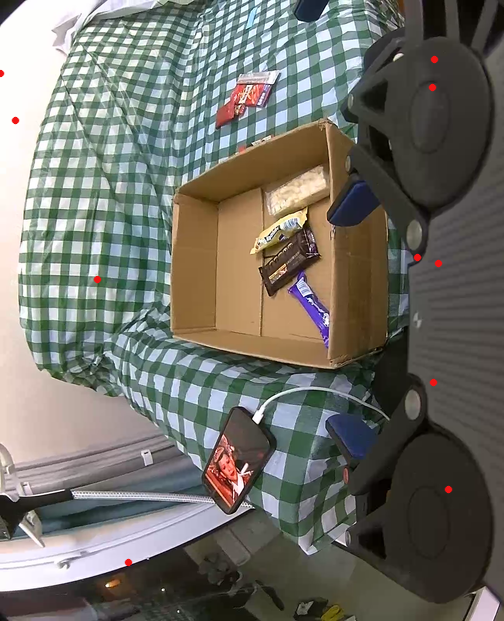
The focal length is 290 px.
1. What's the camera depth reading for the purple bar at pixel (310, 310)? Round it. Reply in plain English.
Close to 38 centimeters.
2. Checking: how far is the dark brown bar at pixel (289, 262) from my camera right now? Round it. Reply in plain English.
I'd say 42 centimeters.
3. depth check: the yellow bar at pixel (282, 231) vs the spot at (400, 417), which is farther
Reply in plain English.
The yellow bar at pixel (282, 231) is further.
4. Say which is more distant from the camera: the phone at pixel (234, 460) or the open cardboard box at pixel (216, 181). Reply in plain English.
It would be the open cardboard box.
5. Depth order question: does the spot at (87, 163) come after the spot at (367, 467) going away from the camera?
yes
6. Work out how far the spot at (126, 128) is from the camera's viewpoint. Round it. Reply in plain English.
62 centimeters, roughly.
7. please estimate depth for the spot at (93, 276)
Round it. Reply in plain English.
I'd estimate 67 centimeters.
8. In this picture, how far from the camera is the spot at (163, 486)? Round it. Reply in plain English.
74 centimeters or so.
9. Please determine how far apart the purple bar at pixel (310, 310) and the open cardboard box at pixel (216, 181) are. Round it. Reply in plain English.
That's roughly 27 centimeters.
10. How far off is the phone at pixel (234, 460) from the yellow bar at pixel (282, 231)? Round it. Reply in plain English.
approx 32 centimeters
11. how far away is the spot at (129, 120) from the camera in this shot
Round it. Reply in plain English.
Somewhere near 63 centimeters.
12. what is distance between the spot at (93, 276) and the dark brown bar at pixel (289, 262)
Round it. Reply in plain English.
That's roughly 55 centimeters.
